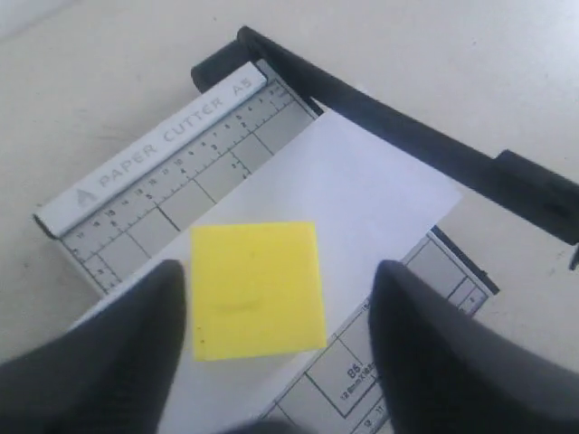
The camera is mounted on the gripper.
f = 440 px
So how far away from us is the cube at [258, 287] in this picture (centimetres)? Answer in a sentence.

The range from the camera to the cube at [258, 287] is 20.9 cm.

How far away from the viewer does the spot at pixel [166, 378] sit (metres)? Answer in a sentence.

The spot at pixel [166, 378] lies at roughly 0.106 m from the camera.

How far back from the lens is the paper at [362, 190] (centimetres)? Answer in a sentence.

The z-distance from the camera to the paper at [362, 190] is 28.9 cm.

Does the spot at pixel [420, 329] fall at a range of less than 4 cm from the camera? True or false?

false

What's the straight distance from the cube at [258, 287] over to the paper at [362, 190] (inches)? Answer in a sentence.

The direct distance between the cube at [258, 287] and the paper at [362, 190] works out to 4.4 in.

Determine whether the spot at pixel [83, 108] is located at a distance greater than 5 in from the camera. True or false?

true

